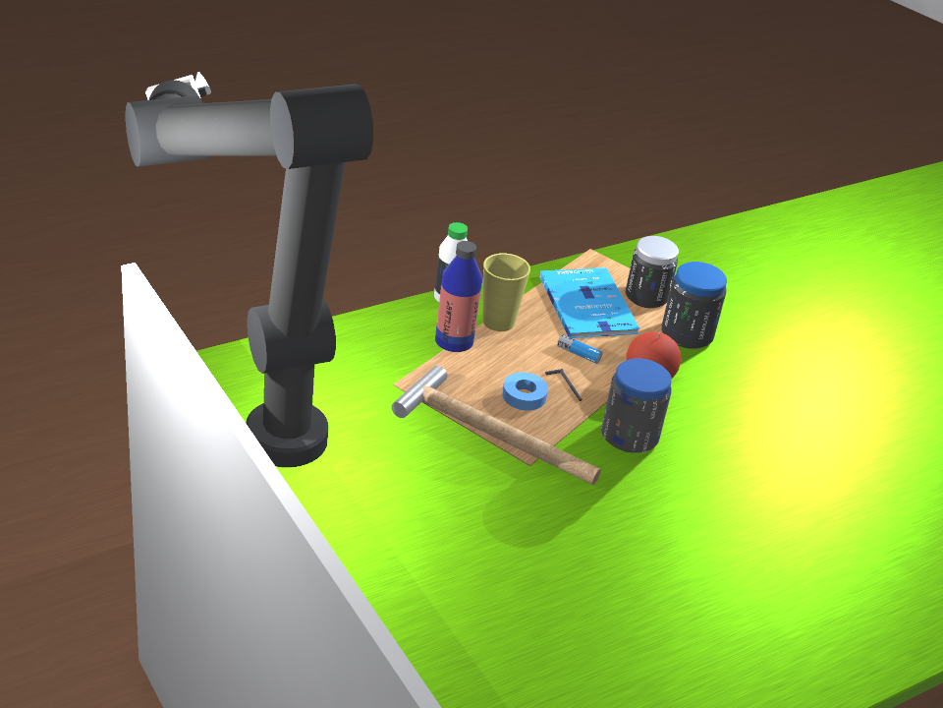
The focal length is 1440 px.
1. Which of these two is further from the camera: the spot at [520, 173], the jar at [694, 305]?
the spot at [520, 173]
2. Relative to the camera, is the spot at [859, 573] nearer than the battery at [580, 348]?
yep
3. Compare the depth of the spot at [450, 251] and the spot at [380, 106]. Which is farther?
the spot at [380, 106]
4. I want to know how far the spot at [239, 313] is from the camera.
3.34 metres
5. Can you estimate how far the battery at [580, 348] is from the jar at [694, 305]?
0.19 metres
